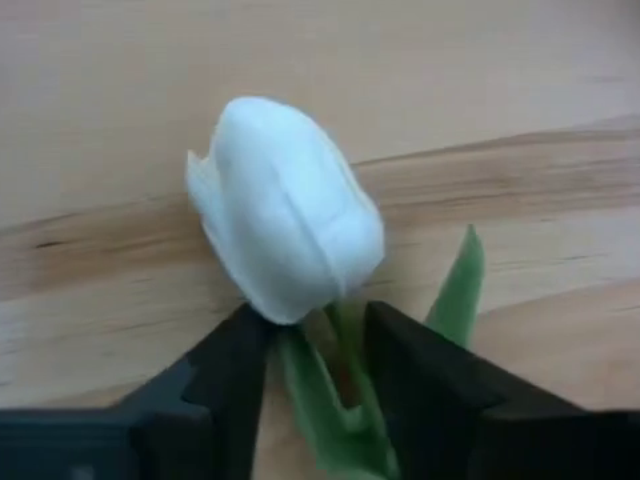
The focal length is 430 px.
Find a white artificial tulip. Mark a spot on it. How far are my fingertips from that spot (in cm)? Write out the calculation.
Where the fingertips would meet: at (317, 319), depth ≈ 11.0 cm
White artificial tulip: at (292, 224), depth ≈ 8.4 cm
Forward = object depth - fingertip depth = 8.4 - 11.0 = -2.6 cm
Right of the fingertips ≈ -0.7 cm
Down from the fingertips ≈ -2.3 cm
Straight-line distance = √(forward² + right² + down²) = √((-2.6)² + (-0.7)² + (-2.3)²) = 3.5 cm
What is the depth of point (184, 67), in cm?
9.6
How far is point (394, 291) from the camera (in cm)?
11.3
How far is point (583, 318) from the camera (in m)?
0.121
